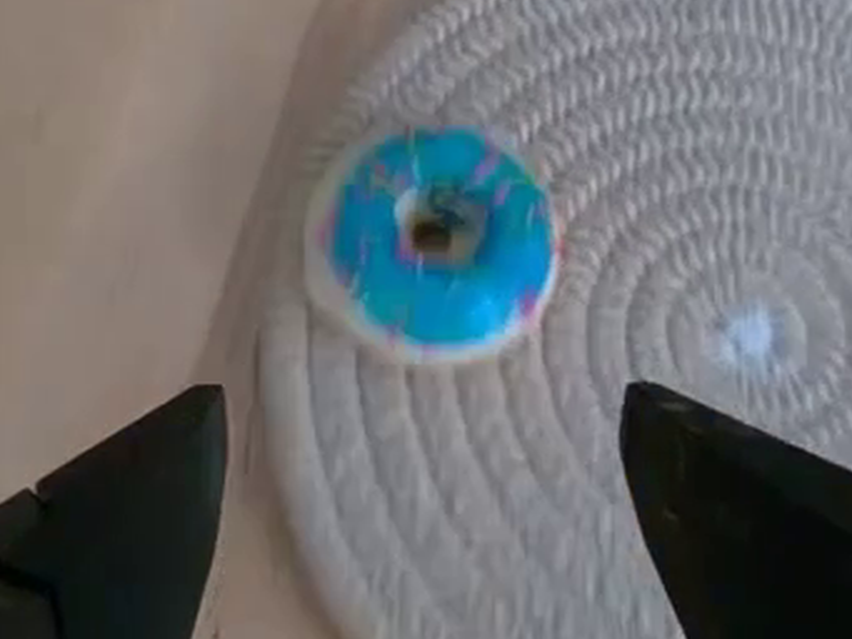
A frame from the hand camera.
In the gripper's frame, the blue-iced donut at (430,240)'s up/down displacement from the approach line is 0.009 m up.
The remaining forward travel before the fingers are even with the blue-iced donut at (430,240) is 0.048 m.
